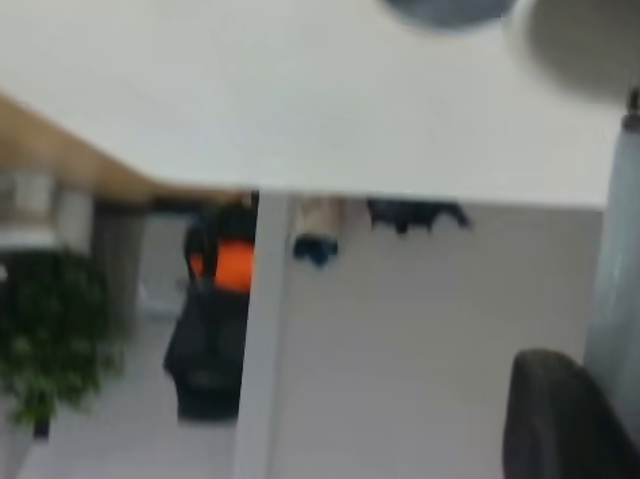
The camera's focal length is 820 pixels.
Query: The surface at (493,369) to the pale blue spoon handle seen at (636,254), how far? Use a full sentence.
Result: The distance separating the surface at (493,369) and the pale blue spoon handle seen at (636,254) is roughly 1.5 m.
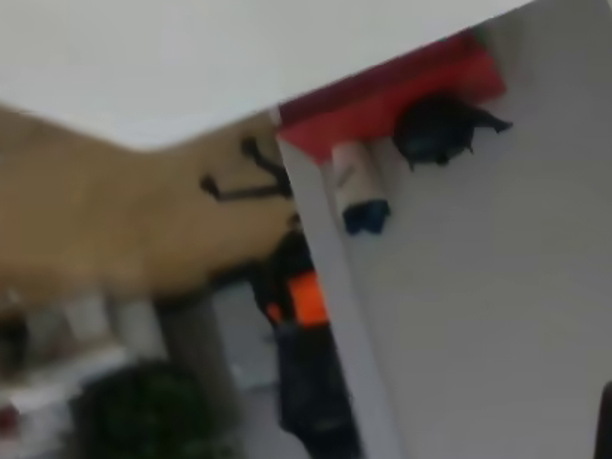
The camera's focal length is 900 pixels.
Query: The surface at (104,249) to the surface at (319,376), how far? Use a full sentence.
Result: The distance separating the surface at (104,249) and the surface at (319,376) is roughly 1.2 m.
